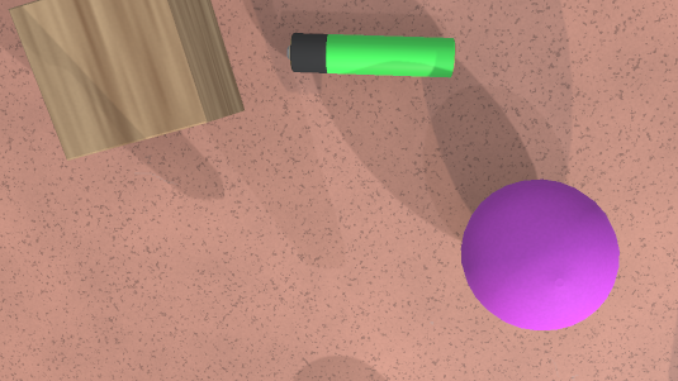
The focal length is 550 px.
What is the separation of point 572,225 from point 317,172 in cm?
7.3

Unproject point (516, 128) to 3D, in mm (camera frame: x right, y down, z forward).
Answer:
(51, -18, 158)

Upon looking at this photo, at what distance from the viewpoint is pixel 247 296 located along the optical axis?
0.580 feet

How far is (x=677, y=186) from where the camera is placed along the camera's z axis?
158 millimetres

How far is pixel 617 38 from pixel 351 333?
117 mm

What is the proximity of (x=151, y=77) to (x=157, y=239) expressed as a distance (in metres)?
0.06

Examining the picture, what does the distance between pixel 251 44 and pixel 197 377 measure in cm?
10.9

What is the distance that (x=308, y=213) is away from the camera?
0.17 meters

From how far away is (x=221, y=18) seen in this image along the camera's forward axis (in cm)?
15.8

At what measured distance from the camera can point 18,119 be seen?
0.17m

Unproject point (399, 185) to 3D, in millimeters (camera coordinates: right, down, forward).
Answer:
(18, -2, 165)

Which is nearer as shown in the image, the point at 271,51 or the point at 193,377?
the point at 271,51

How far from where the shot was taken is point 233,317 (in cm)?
17.9

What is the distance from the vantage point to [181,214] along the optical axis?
0.566 ft

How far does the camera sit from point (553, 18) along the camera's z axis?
15.1 cm

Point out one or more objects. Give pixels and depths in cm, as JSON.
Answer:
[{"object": "battery", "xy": [371, 55], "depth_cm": 14.7}, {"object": "ball", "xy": [540, 255], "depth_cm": 12.6}, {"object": "cube", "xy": [127, 60], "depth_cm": 12.7}]
